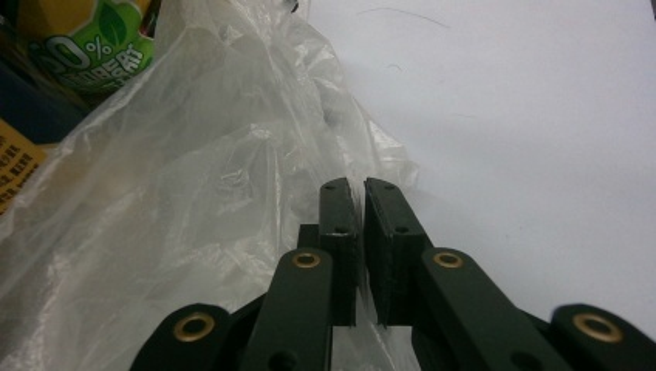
What's the distance to pixel [163, 155] from the camera position, in inches? Number only.
6

Estimate depth: pixel [245, 68]. Use inches. Number only.
7

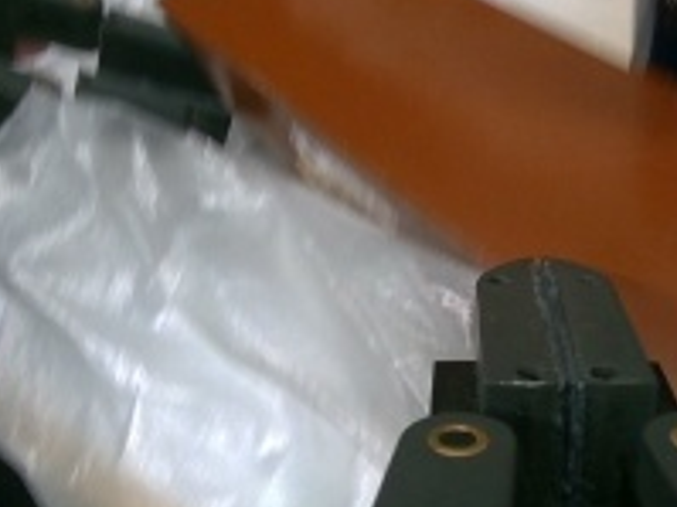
What's the distance to pixel [113, 256] from the camera position, in inches? Number only.
8

Estimate depth: pixel [328, 369]. Use inches. Number only.
7

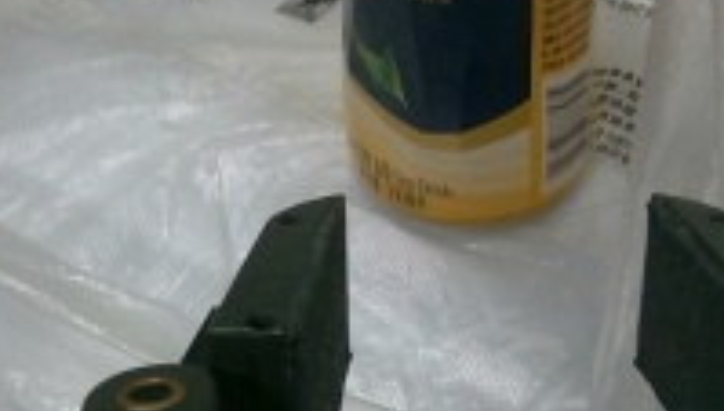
What's the distance to pixel [452, 212] from the camera position, in inches? Number only.
7

Estimate depth: pixel [187, 209]. Use inches. Number only.
8

